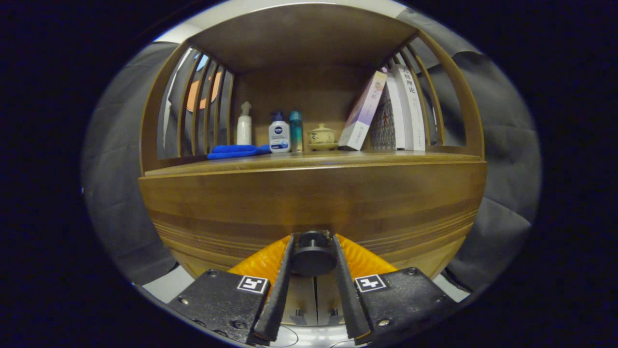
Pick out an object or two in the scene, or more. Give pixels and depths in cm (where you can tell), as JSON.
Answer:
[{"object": "small lidded cup", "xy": [322, 136], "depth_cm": 37.9}, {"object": "round dark knob", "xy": [313, 253], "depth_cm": 10.1}, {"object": "wooden countertop", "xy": [337, 158]}, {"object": "folded blue cloth", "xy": [233, 152], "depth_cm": 32.6}, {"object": "white pump bottle", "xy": [244, 124], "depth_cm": 40.6}, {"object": "teal tube", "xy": [295, 130], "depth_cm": 43.0}]

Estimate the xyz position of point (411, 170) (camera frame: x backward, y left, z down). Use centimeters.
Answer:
(-12.3, -9.1, -0.6)

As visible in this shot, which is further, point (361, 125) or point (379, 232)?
point (361, 125)

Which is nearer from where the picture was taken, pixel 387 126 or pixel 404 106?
pixel 404 106

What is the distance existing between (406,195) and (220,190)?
17.4cm

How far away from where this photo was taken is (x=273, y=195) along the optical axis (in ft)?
0.414

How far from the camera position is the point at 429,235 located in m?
0.140

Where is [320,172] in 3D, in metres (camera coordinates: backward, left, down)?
(-0.124, -0.006, -0.004)

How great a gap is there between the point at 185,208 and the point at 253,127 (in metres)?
0.397

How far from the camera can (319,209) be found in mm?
129

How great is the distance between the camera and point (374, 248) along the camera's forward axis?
141mm

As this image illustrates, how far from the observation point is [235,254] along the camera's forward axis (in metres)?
0.141

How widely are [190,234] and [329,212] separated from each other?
17.6cm

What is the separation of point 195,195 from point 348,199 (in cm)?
15.4

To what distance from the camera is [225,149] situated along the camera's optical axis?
0.327 meters

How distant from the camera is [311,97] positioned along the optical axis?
0.434m

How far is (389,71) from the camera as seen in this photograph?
276 millimetres

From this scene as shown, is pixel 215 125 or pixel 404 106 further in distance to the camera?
pixel 215 125
